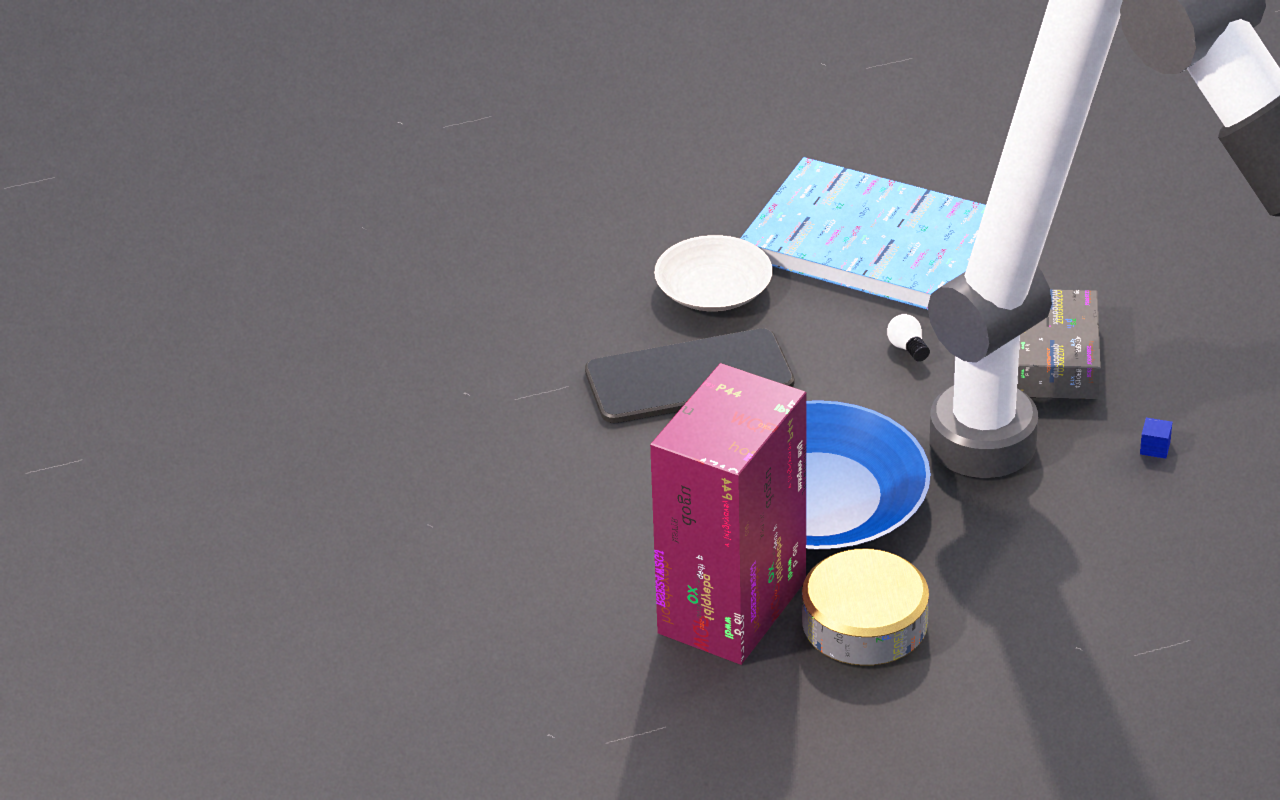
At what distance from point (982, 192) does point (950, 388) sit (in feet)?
0.954

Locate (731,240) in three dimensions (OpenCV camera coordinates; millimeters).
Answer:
(71, -124, 2455)

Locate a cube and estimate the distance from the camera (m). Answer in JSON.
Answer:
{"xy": [1156, 438], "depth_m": 2.262}

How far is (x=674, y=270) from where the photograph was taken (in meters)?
2.444

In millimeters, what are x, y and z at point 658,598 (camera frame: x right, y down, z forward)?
(12, 133, 2127)

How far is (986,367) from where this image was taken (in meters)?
2.211

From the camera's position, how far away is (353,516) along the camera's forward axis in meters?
2.251

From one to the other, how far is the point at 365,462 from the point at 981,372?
0.450 meters

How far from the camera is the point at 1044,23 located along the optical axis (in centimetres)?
199.9

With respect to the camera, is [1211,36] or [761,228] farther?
[761,228]

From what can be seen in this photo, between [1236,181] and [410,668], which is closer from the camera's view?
[410,668]

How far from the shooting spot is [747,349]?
2.368m

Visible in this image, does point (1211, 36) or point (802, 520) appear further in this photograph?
point (802, 520)

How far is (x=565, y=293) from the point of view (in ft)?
8.007

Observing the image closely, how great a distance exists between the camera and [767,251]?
2.454 m

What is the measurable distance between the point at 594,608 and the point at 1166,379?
479mm

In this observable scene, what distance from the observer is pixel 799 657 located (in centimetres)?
212.8

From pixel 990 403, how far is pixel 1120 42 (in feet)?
1.857
